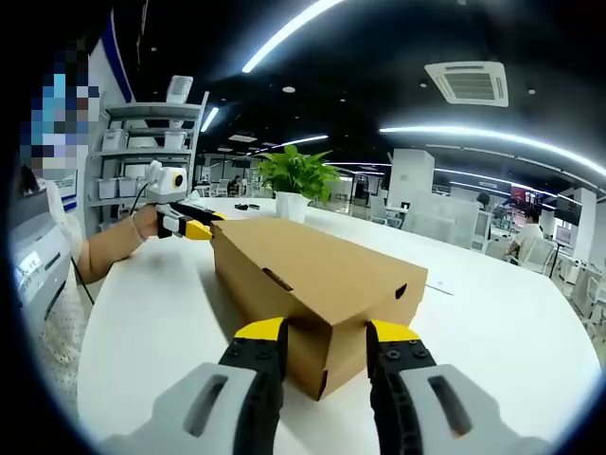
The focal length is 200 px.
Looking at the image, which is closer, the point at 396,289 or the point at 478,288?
the point at 396,289

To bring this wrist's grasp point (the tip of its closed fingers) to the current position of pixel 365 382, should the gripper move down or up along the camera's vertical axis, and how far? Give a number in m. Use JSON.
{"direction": "down", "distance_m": 0.085}

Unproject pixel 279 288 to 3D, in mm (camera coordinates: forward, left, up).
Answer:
(133, 28, -40)

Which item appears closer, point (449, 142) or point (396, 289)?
point (396, 289)

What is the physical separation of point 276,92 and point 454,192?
5524 millimetres

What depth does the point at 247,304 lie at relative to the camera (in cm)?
19.4

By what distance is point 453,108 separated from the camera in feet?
7.140

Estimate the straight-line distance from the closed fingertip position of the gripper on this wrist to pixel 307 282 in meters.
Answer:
0.030

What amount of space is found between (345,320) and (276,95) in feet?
12.930

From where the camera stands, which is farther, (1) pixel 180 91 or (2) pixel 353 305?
(1) pixel 180 91

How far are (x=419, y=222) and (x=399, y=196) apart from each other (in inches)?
184.72

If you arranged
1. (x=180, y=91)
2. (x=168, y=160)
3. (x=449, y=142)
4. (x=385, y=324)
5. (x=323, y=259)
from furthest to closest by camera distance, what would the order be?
(x=449, y=142)
(x=168, y=160)
(x=180, y=91)
(x=323, y=259)
(x=385, y=324)

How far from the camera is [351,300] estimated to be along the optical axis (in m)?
0.120

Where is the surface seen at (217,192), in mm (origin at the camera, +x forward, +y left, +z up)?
(4661, 2661, 997)

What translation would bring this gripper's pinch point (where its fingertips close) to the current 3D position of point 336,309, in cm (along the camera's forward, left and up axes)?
(-1.8, 0.1, 1.0)

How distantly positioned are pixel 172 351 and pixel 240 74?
3.501 meters

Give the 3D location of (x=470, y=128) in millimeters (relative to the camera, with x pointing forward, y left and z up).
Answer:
(2480, -2729, 1860)

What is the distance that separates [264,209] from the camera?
1153 millimetres

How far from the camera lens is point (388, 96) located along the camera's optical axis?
252.1 centimetres

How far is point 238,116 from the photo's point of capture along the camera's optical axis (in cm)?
388.1

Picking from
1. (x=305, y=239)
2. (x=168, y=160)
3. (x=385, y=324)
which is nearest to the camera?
(x=385, y=324)

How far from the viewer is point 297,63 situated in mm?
2011

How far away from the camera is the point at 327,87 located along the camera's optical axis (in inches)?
103.24

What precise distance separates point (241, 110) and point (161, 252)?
4.475 metres

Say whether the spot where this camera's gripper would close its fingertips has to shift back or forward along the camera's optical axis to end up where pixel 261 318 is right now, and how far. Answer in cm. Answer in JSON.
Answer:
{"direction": "forward", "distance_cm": 3.7}

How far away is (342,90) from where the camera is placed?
265.1 cm

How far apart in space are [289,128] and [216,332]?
17.576 feet
